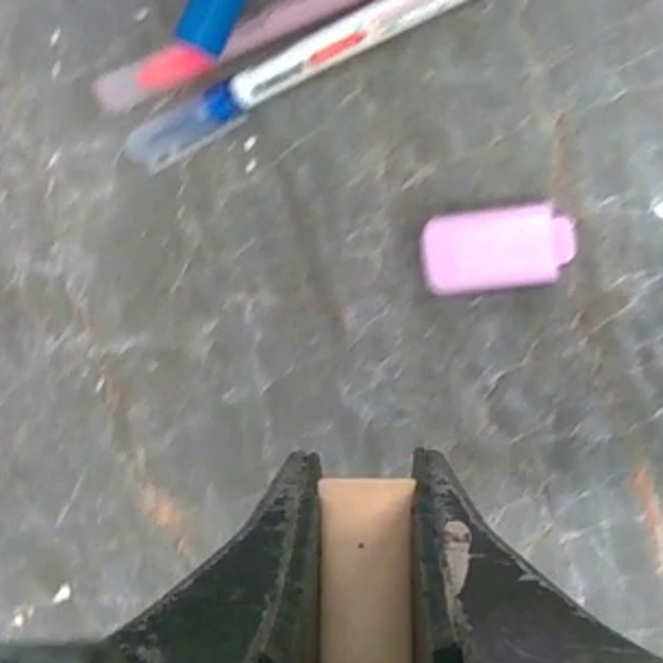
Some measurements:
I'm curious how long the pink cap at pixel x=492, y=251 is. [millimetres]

48 millimetres.

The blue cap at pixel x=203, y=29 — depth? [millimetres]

279 millimetres.

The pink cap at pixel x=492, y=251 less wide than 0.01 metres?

Nope.

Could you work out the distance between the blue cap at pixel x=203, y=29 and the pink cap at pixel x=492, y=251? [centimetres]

11 centimetres.

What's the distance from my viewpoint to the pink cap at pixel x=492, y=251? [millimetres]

278 millimetres.

